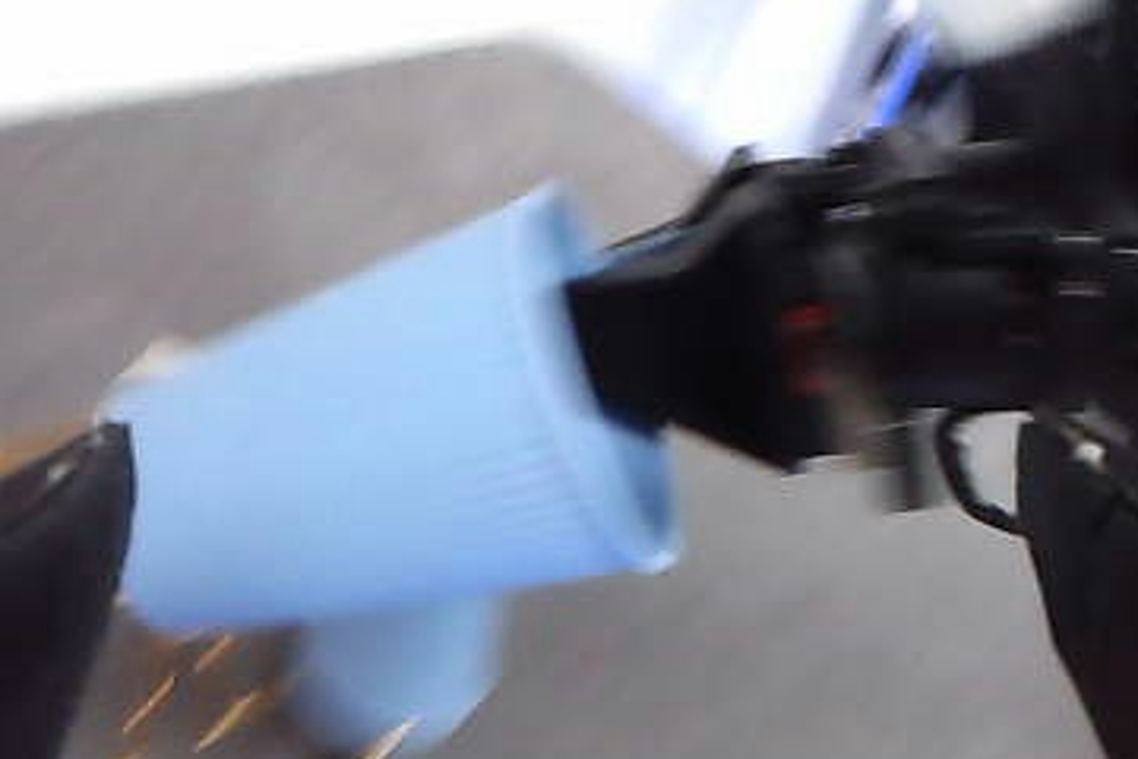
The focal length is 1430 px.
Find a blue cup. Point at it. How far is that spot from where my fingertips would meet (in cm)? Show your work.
Where the fingertips would meet: pixel (575, 462), depth ≈ 13.3 cm
Blue cup: pixel (396, 441), depth ≈ 34.2 cm
Forward = object depth - fingertip depth = 34.2 - 13.3 = 20.9 cm
Right of the fingertips ≈ -4.3 cm
Down from the fingertips ≈ 3.7 cm
Distance = sqrt(forward^2 + right^2 + down^2) = sqrt(20.9^2 + (-4.3)^2 + 3.7^2) = 21.7 cm
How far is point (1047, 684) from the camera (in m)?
0.750
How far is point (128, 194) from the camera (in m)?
0.885
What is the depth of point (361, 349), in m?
0.353
